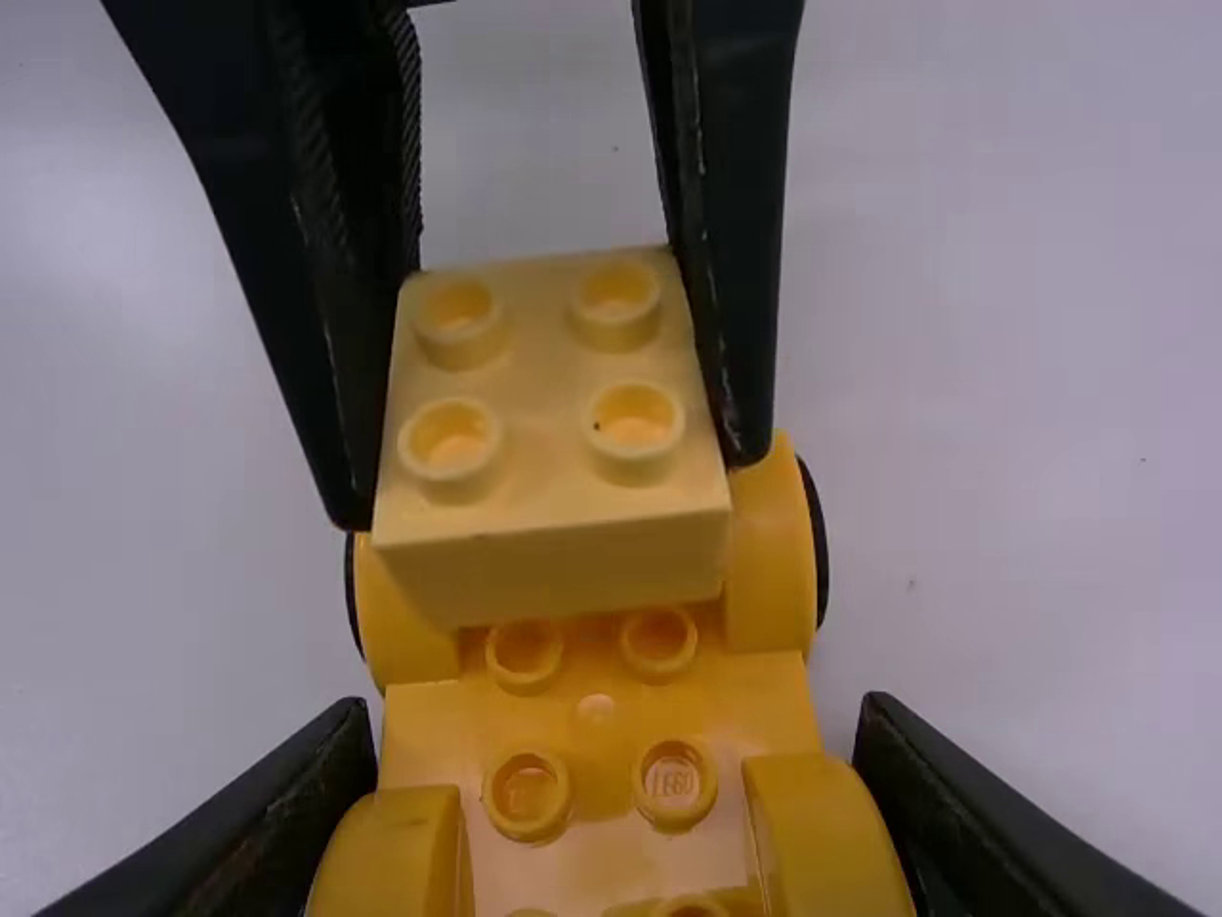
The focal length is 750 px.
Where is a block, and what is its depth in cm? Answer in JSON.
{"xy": [554, 472], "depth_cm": 7.1}
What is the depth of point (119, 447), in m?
0.143
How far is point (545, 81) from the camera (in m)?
0.209
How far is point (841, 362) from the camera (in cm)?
14.5
